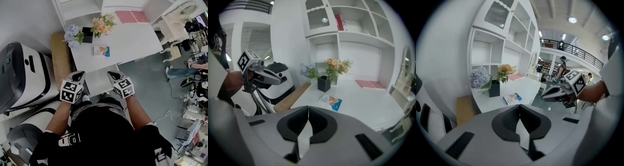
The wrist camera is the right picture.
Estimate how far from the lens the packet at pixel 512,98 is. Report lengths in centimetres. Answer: 38.9
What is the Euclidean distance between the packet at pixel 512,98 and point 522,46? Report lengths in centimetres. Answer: 77.0
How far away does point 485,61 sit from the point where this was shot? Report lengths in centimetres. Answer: 49.4
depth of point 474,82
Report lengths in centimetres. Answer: 16.2
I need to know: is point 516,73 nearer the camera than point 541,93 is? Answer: yes
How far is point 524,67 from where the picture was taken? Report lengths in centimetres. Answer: 107.8
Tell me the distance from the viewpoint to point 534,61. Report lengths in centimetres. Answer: 204.5
